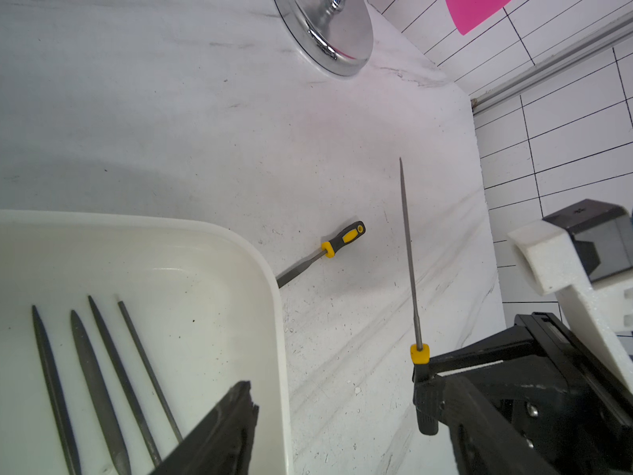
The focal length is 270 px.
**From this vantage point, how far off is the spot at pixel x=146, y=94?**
21.0 cm from the camera.

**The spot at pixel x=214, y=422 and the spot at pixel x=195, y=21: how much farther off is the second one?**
Around 16.1 cm, I think.

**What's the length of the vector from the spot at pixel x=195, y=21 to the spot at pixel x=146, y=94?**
Just about 8.1 cm.

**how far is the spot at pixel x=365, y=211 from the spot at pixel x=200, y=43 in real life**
They're about 21.8 cm apart.

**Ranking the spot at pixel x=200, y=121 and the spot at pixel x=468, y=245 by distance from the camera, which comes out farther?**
The farther one is the spot at pixel x=468, y=245.

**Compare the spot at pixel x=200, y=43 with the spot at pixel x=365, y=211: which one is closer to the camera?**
The spot at pixel x=200, y=43 is closest.

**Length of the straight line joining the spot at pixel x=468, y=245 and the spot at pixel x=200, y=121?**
Roughly 45.0 cm.

